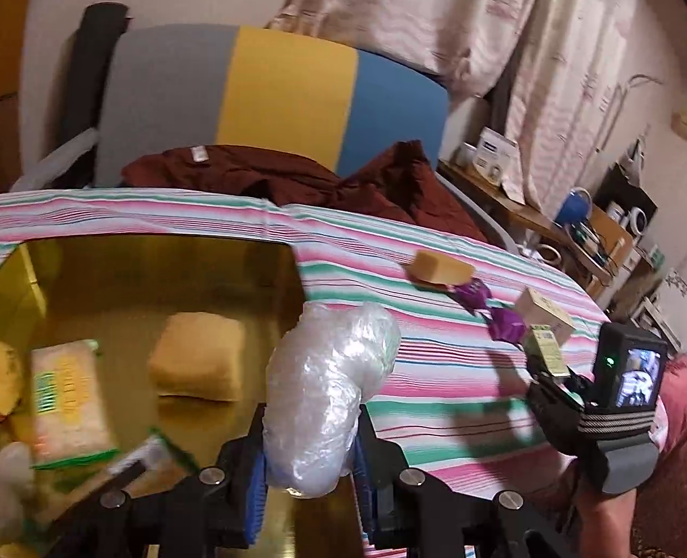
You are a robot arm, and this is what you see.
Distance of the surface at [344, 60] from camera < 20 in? no
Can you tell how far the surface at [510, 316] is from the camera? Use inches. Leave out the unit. 15.7
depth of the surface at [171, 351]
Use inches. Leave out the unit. 7.4
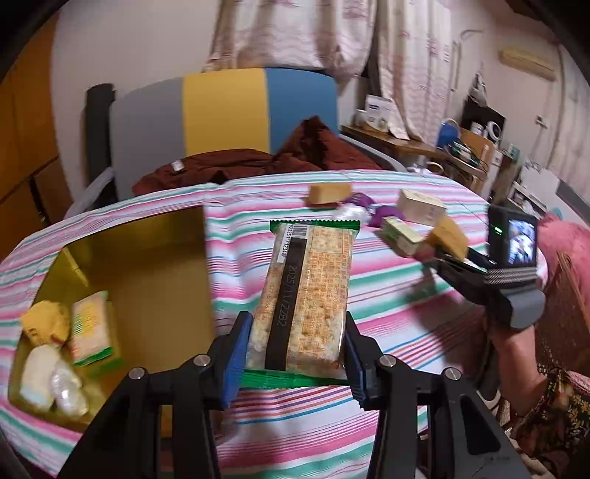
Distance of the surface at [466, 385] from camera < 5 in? yes
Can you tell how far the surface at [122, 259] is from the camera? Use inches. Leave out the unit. 11.1
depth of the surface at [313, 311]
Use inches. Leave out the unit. 4.1
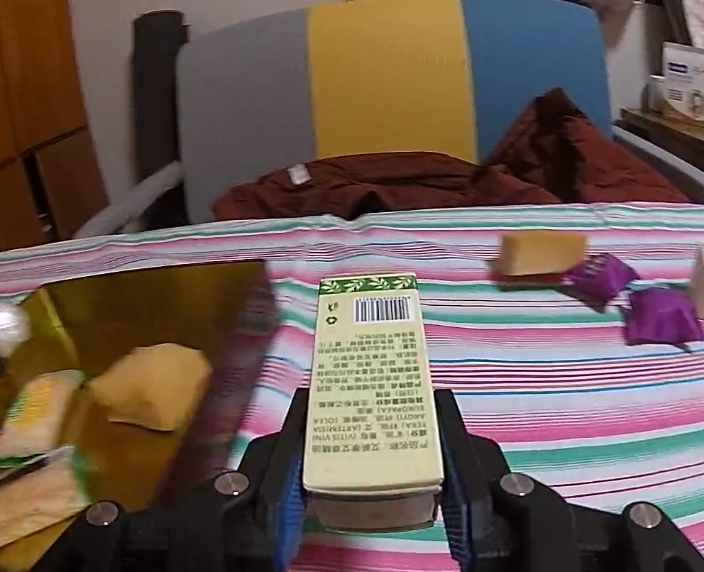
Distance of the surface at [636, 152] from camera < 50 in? yes
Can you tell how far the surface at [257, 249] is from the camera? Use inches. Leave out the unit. 18.9
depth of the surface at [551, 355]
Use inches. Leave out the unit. 10.9
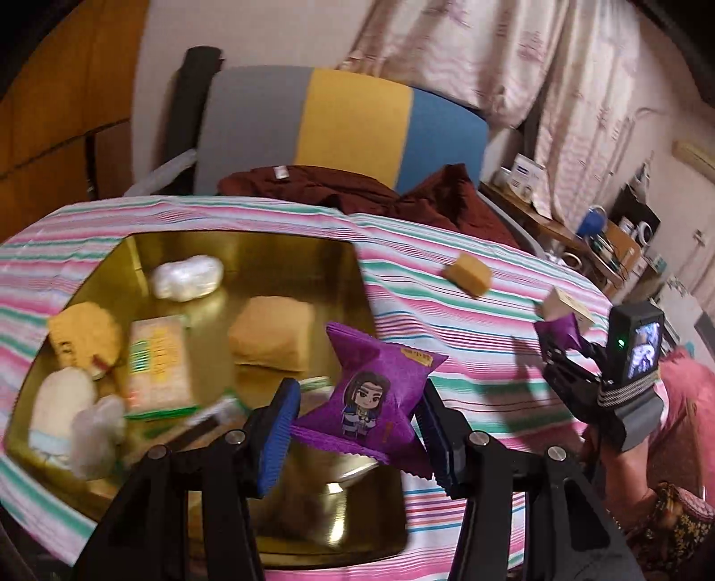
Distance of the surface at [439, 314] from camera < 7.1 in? no
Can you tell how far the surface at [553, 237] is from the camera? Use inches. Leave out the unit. 36.7
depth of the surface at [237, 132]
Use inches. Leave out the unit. 29.5
